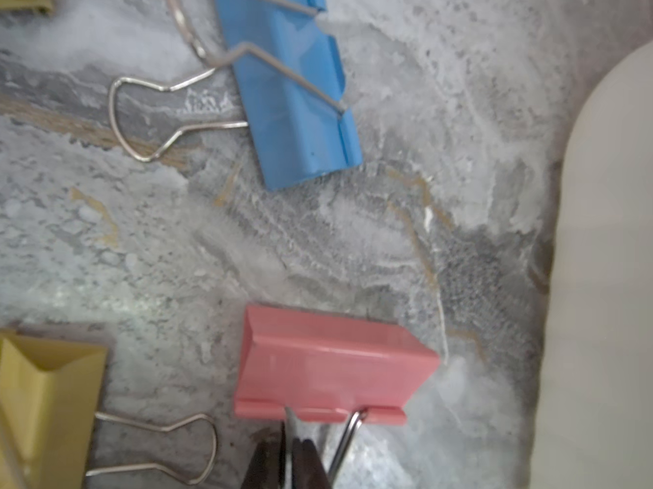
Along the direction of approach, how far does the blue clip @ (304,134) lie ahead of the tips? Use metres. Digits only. 0.017
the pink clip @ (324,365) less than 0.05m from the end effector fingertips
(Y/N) Y
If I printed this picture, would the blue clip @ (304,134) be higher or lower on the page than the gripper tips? higher
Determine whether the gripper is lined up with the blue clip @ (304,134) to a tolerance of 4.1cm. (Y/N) N
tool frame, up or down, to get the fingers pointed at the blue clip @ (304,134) up
